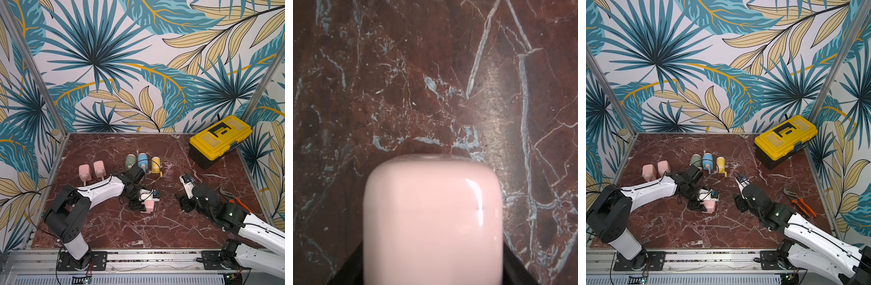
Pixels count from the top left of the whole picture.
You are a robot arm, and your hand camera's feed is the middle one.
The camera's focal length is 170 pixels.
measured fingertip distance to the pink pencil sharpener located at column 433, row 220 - 44 millimeters.
